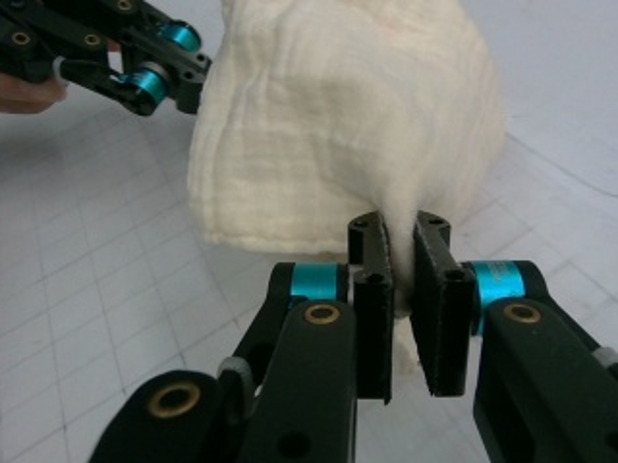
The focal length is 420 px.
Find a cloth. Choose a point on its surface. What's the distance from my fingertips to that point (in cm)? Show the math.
Where the fingertips would meet: at (384, 255), depth ≈ 11.2 cm
Cloth: at (350, 126), depth ≈ 10.9 cm
Ahead = object depth − fingertip depth = 10.9 − 11.2 = -0.3 cm
Right of the fingertips ≈ -0.9 cm
Down from the fingertips ≈ -3.4 cm
Straight-line distance = √(ahead² + right² + down²) = √((-0.3)² + (-0.9)² + (-3.4)²) = 3.5 cm
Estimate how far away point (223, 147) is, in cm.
12.6
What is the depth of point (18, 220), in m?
0.23
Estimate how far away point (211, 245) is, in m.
0.19
